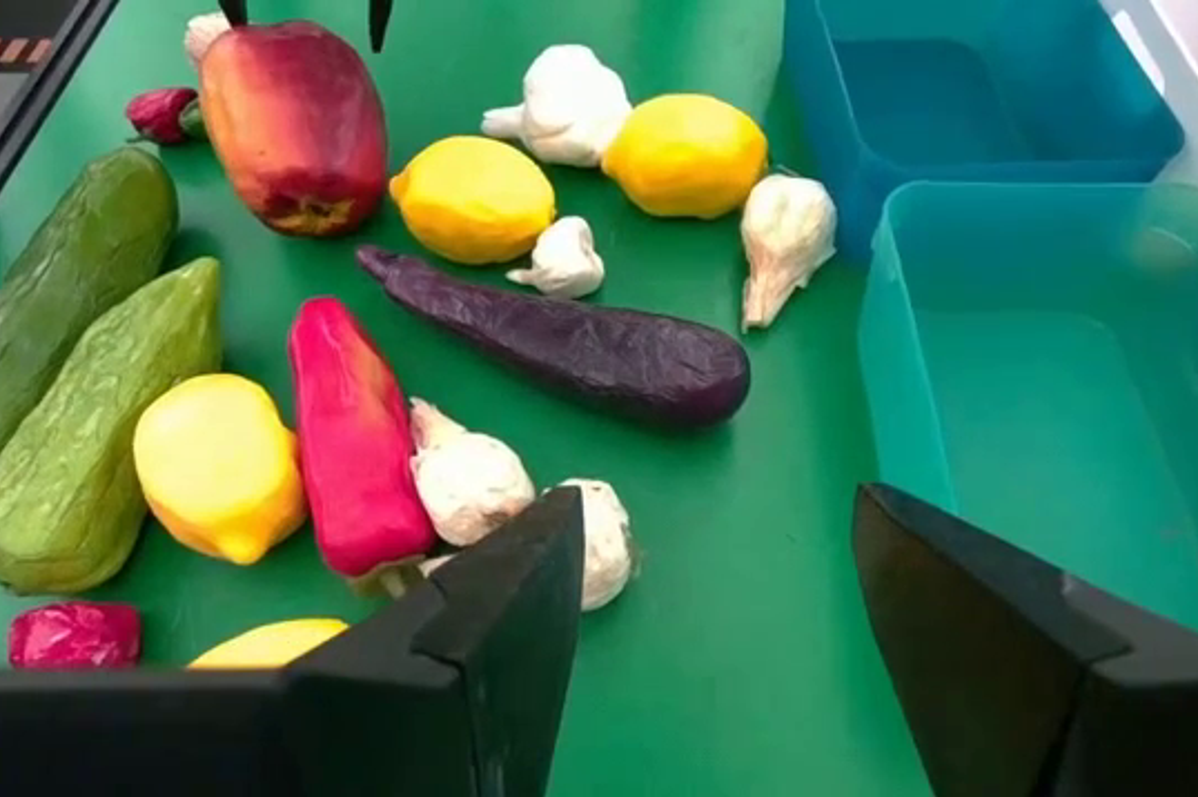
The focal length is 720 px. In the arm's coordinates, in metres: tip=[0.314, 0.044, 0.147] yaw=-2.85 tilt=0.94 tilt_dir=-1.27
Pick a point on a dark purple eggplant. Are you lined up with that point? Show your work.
Dark purple eggplant: at (566, 337)
Where the gripper would land if it went straight down: (680, 707)
Error right in the image: about -0.040 m
Error up in the image: about 0.123 m
Image right, in the arm's axes = (cos(yaw), sin(yaw)) = (cos(-2.85), sin(-2.85)) = (-0.958, -0.287)
Image up, in the arm's axes = (-sin(yaw), cos(yaw)) = (0.287, -0.958)
Move = error right * image right + error up * image up = -0.040 * (-0.958, -0.287) + 0.123 * (0.287, -0.958) = (0.074, -0.106) m
New position = tip + move = (0.314, 0.044) + (0.074, -0.106) = (0.388, -0.062) m
Distance to move = sqrt(0.074^2 + (-0.106)^2) = 0.129 m
Lined up (within 0.02 m)? 0.129 >= 0.02, so no
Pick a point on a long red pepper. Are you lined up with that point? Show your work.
Long red pepper: at (355, 435)
Where the gripper would land if it went straight down: (680, 707)
Error right in the image: about -0.109 m
Error up in the image: about 0.079 m
Image right, in the arm's axes = (cos(yaw), sin(yaw)) = (cos(-2.85), sin(-2.85)) = (-0.958, -0.287)
Image up, in the arm's axes = (-sin(yaw), cos(yaw)) = (0.287, -0.958)
Move = error right * image right + error up * image up = -0.109 * (-0.958, -0.287) + 0.079 * (0.287, -0.958) = (0.127, -0.044) m
New position = tip + move = (0.314, 0.044) + (0.127, -0.044) = (0.441, 0.000) m
Distance to move = sqrt(0.127^2 + (-0.044)^2) = 0.134 m
Lined up (within 0.02 m)? 0.134 >= 0.02, so no
